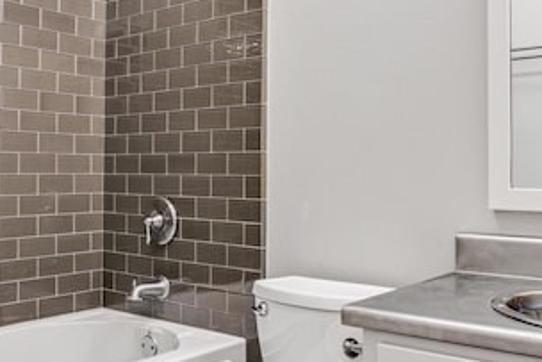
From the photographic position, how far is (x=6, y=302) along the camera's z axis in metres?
2.46

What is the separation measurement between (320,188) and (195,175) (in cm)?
55

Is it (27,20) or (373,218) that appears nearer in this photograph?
(373,218)

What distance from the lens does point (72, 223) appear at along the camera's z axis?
2.69 m

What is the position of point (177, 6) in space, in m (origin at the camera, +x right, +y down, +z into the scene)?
(-0.36, -0.67, 2.49)

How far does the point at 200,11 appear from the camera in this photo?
2412 mm

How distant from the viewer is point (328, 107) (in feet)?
6.84

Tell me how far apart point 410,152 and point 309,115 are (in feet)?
1.30

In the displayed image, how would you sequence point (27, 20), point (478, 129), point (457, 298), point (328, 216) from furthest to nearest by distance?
point (27, 20)
point (328, 216)
point (478, 129)
point (457, 298)

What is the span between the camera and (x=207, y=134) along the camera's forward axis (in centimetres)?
240

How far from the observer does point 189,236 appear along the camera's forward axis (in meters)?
2.46

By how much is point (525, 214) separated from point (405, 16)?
67 cm

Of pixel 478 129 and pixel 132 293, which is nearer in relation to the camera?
pixel 478 129

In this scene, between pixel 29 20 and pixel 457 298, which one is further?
pixel 29 20

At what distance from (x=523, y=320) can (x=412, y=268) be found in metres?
0.69

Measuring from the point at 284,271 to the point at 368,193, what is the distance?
16.8 inches

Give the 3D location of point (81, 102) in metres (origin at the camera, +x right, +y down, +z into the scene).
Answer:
(-0.78, -0.33, 2.71)

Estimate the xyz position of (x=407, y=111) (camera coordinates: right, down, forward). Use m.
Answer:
(0.41, -0.21, 1.90)

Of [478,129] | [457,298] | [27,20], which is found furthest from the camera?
[27,20]

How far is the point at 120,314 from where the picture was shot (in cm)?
265

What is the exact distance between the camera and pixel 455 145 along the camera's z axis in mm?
1811

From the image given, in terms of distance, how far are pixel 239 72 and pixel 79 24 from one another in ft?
2.70

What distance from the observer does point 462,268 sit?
1.76 m
